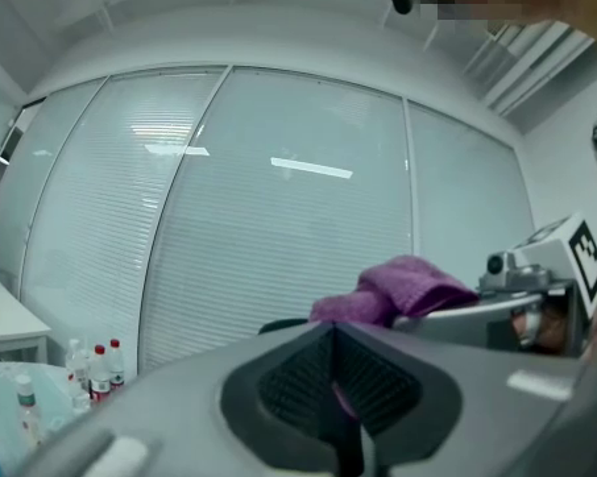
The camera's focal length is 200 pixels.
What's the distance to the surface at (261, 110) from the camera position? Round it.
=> approx. 0.91 m
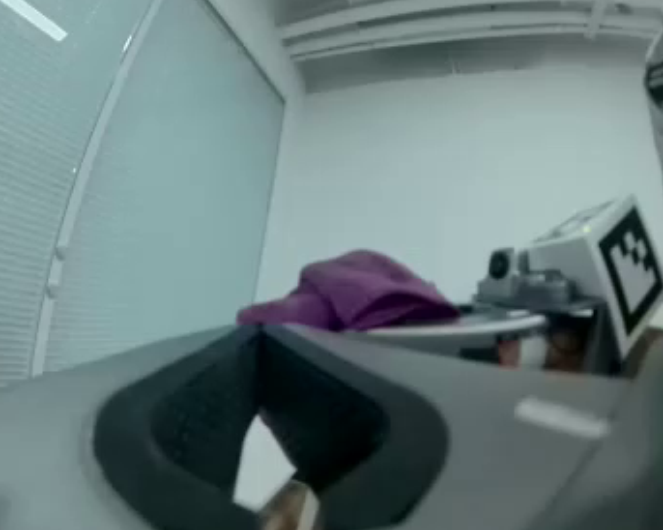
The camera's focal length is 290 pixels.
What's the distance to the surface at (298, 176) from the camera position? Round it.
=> approx. 1.71 m
